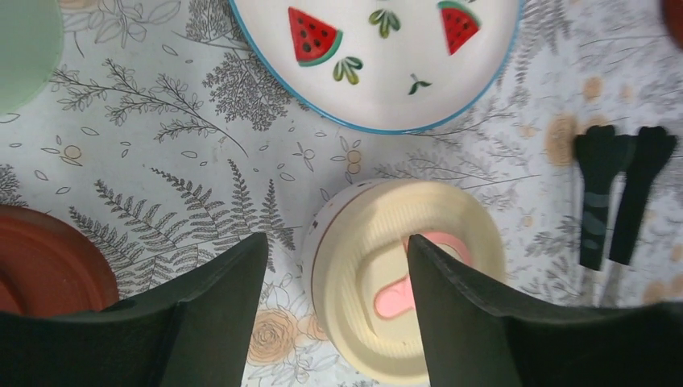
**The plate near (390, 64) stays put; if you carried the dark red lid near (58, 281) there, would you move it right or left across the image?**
right

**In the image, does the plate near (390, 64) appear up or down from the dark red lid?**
up

